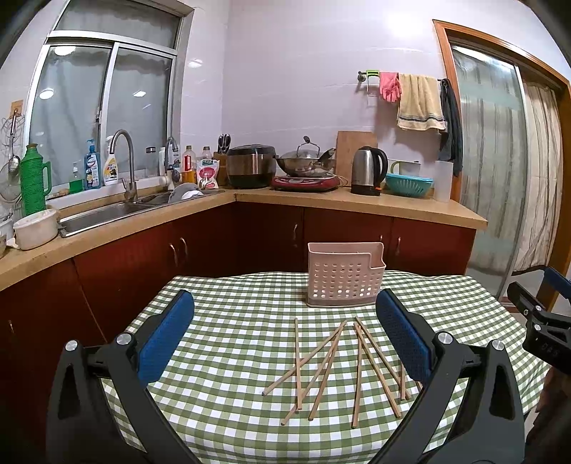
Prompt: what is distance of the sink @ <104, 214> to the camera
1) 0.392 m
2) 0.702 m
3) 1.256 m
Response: 2) 0.702 m

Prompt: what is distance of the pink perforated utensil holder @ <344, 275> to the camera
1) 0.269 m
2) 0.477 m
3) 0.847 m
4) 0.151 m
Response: 2) 0.477 m

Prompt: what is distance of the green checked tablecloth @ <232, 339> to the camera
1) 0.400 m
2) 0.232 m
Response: 1) 0.400 m

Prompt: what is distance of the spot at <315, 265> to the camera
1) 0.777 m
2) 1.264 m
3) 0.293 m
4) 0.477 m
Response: 4) 0.477 m

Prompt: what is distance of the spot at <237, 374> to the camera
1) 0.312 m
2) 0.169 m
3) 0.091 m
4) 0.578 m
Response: 1) 0.312 m

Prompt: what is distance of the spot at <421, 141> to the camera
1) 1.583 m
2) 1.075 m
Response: 2) 1.075 m

